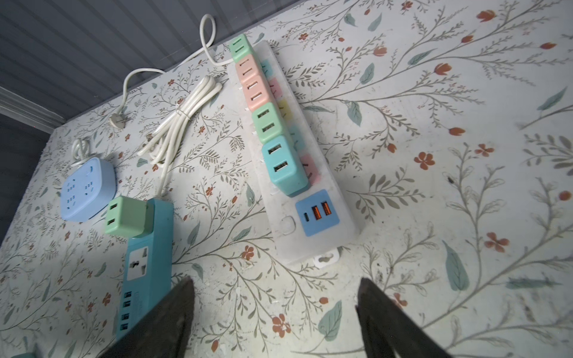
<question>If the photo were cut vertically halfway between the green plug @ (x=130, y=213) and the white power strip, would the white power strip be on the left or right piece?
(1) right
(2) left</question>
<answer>1</answer>
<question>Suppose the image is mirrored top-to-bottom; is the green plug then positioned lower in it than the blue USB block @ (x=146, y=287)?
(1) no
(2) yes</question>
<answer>2</answer>
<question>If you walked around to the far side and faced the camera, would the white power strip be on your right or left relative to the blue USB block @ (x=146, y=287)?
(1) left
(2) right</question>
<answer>1</answer>
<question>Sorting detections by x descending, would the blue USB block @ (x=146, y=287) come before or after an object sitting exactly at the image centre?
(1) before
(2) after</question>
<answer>2</answer>
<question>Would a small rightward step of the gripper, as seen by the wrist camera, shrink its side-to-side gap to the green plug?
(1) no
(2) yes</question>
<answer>1</answer>
